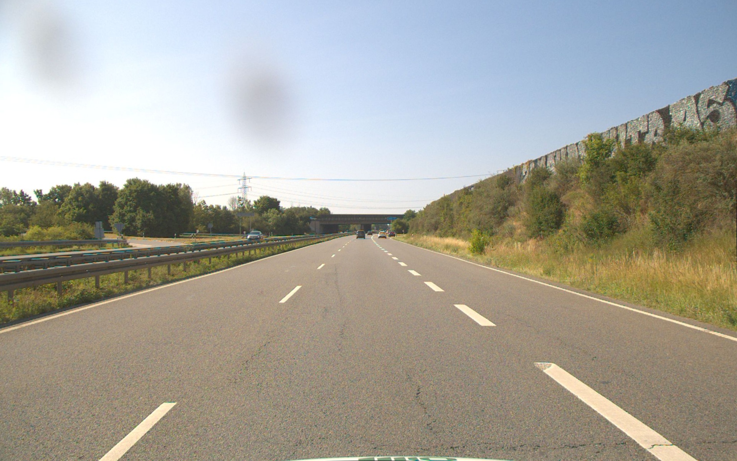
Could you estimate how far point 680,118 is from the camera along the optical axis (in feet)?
96.5

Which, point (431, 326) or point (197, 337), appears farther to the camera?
point (431, 326)

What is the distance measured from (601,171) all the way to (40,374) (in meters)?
31.0

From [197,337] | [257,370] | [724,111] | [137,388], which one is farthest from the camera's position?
[724,111]

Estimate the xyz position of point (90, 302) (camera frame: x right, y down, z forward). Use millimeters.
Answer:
(-6105, 1538, 13291)

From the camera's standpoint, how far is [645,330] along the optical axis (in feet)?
33.3

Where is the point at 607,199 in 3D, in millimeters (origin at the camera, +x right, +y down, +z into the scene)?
(10294, -1138, 27338)

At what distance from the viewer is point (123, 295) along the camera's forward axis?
1513cm

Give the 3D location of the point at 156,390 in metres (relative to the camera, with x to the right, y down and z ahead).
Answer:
(-2.08, 1.49, 5.91)

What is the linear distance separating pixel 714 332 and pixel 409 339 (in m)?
4.97

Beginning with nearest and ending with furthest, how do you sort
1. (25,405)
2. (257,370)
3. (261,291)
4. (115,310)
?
(25,405) < (257,370) < (115,310) < (261,291)

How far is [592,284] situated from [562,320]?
6.57 metres

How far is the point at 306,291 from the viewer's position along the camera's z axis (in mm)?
16085

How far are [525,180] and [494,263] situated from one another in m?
24.3

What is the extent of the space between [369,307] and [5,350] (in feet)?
21.6

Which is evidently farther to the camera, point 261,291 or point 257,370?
point 261,291

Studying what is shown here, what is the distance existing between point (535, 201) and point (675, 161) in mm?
15768

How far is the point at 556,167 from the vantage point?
4012cm

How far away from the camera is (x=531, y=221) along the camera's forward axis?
1442 inches

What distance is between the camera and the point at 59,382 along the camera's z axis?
21.1ft

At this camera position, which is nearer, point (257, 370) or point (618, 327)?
point (257, 370)

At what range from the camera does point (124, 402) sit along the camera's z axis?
562 cm

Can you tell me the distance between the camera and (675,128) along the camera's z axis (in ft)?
85.6
